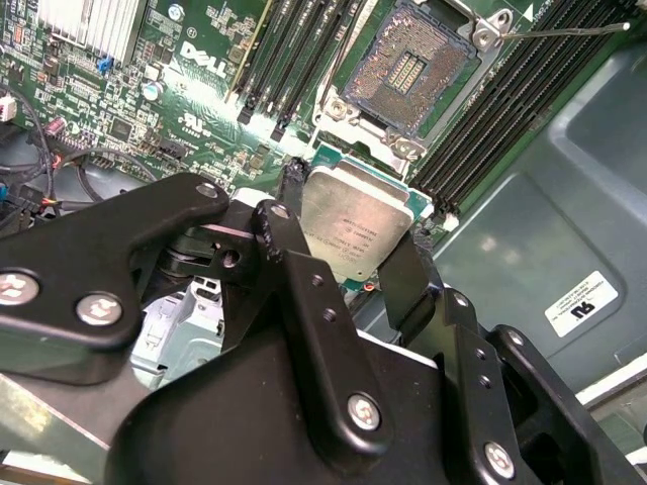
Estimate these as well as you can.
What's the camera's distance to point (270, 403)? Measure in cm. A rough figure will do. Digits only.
7
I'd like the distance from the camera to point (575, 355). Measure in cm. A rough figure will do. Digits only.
16
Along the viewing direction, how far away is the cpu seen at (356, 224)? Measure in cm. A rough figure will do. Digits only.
15
